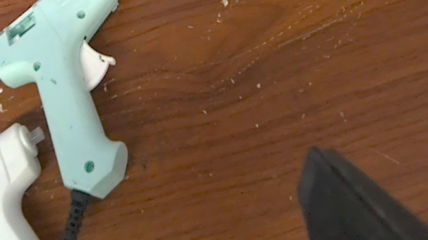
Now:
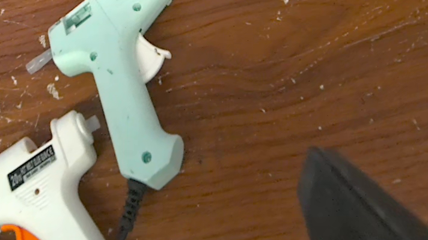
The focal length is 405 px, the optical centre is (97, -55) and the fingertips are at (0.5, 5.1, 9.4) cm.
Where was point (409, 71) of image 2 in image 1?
[336, 67]
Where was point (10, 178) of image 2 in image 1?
out of view
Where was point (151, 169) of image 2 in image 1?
[94, 178]
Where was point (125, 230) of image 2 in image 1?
out of view
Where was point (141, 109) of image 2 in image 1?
[85, 117]
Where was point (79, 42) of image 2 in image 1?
[23, 53]
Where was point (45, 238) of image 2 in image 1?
out of view
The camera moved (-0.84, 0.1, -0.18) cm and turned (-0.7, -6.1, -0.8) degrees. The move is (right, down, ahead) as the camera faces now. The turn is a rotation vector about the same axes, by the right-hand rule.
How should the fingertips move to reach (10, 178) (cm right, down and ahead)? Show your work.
Match in image 1: out of view, so can't triangulate
Depth by eye ~ 22.5 cm
Right of the camera ~ -4.9 cm
Down from the camera ~ 12.1 cm
From the fingertips = (right, down, depth) - fingertips = (-4.9, 12.1, 22.5) - (0.5, 5.1, 9.4) = (-5.4, 7.0, 13.1) cm
Would the fingertips close on that exact spot? no
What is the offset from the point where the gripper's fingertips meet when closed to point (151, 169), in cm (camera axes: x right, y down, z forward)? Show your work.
Match in image 1: (94, 178)
Lens distortion: small
With the camera's turn undone = (94, 178) rotated by (0.7, 6.1, 0.8) degrees = (134, 173)
Shift in x = 134 - 151 = -17 px
Pixels from centre = 134 - 97 = 37 px
Depth = (focal length * move right - pixels from centre * move ahead) / shift = (405 * (-0.84) - 37 * (-0.18)) / (-17) = (-340.2 - (-6.66)) / (-17) = -333.54 / (-17) = 19.6 cm
Right of the camera ~ 2.6 cm
Down from the camera ~ 10.1 cm
From the fingertips = (right, down, depth) - fingertips = (2.6, 10.1, 19.6) - (0.5, 5.1, 9.4) = (2.1, 5.0, 10.2) cm
Would the fingertips close on that exact spot? no
